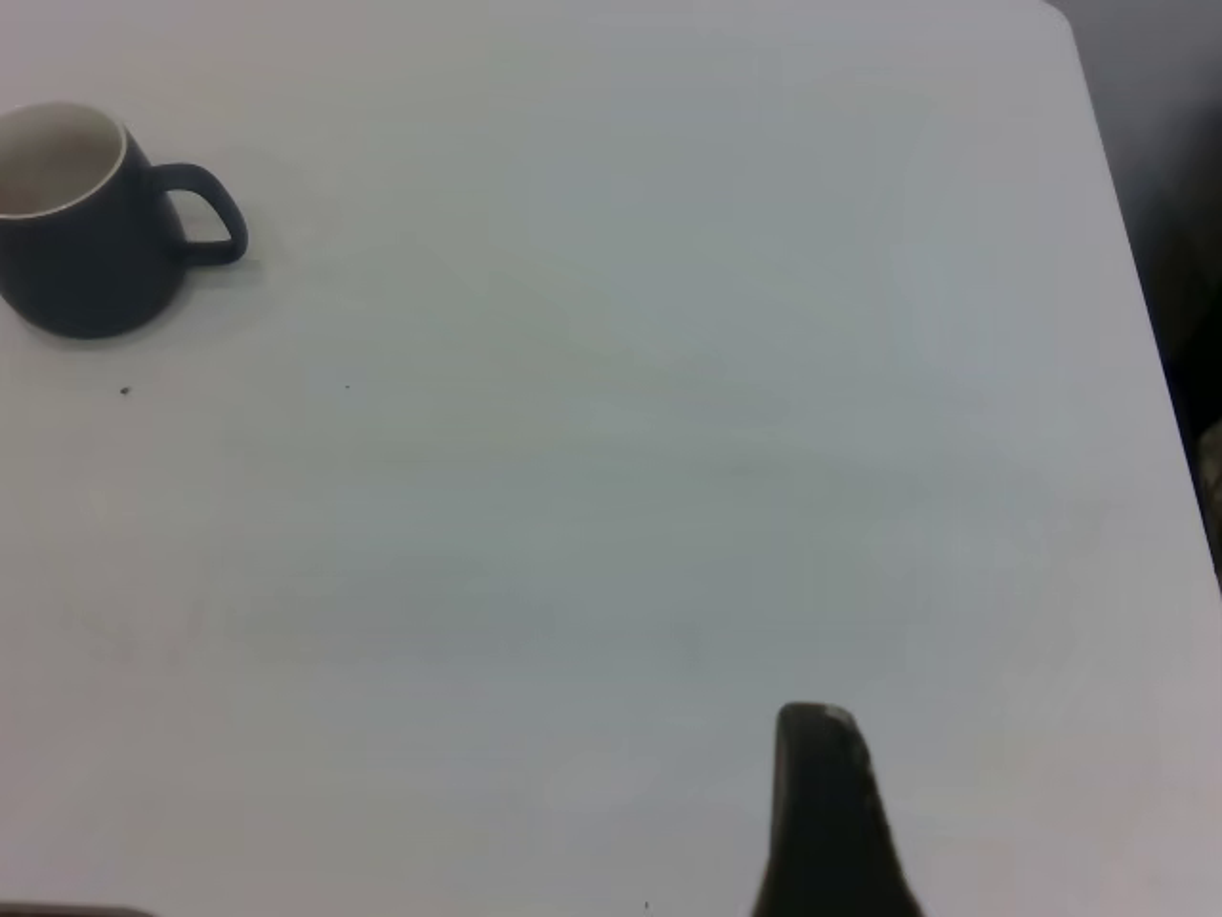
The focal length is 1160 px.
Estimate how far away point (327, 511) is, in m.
0.540
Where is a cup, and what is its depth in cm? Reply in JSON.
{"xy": [96, 249], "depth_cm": 54.1}
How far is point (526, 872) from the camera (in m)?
0.454
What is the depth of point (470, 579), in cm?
52.1
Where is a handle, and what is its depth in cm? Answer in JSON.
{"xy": [180, 176], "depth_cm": 56.5}
